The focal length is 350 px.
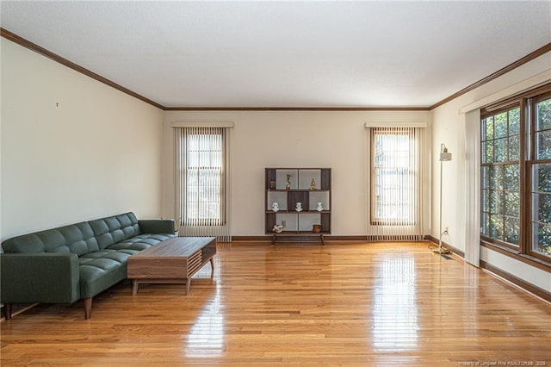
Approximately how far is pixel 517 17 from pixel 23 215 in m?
5.14

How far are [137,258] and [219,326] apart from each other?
1354 mm

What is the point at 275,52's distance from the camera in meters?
3.96

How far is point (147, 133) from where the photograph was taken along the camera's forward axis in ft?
21.6

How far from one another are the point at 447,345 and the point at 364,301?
1049 millimetres

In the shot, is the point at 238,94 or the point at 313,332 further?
the point at 238,94

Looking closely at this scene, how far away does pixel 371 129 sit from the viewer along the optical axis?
23.5 ft

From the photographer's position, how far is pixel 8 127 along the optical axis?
11.2ft

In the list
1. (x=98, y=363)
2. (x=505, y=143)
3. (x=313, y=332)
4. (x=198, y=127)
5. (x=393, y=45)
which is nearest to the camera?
(x=98, y=363)

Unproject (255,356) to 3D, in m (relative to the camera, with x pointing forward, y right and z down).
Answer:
(2.62, -0.15, 1.31)

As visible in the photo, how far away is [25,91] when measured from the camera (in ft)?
11.9

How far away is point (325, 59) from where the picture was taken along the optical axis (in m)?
4.15

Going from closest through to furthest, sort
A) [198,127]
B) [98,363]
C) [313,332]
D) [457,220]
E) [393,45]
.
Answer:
[98,363]
[313,332]
[393,45]
[457,220]
[198,127]

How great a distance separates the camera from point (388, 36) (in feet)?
11.4

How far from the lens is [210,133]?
7191 mm

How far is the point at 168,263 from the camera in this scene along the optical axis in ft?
12.9

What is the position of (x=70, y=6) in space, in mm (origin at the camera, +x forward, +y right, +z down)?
(2916, -1733, -1493)

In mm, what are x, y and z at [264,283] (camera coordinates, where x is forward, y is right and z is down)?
(4441, -138, 1278)

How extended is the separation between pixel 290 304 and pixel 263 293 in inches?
18.4

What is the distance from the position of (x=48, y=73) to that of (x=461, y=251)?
21.3 ft

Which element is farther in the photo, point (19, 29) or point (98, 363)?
point (19, 29)

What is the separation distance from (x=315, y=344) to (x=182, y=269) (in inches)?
71.2

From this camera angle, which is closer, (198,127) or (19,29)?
(19,29)
